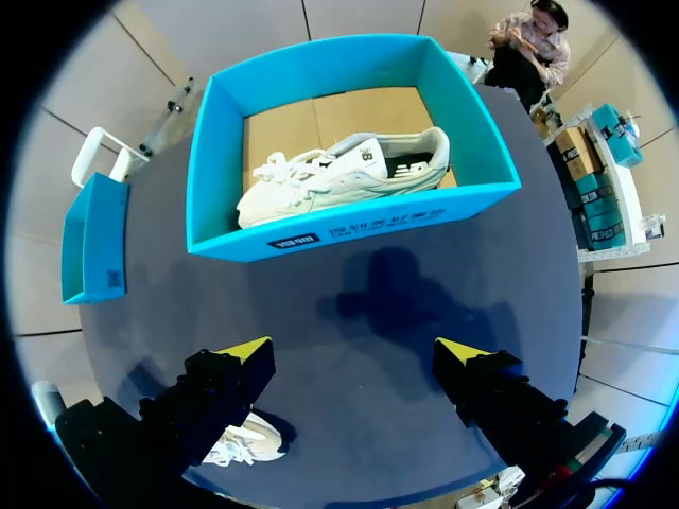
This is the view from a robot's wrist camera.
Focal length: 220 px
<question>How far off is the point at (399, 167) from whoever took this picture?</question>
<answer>About 28.8 centimeters.</answer>
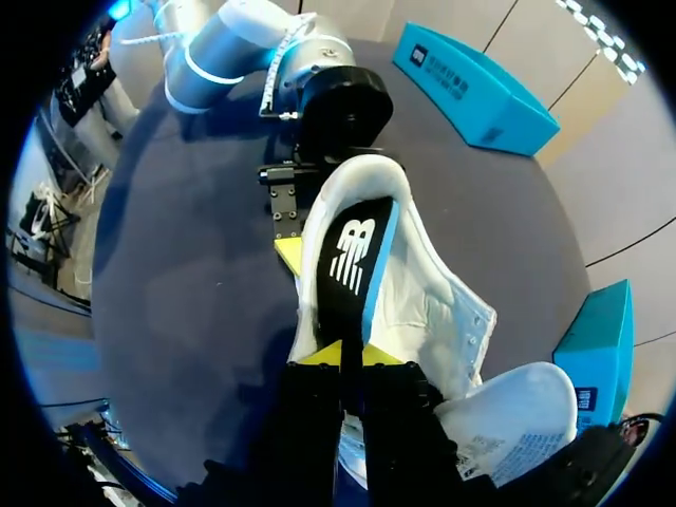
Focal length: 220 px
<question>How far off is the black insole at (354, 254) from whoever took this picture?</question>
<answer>About 11.3 centimeters.</answer>
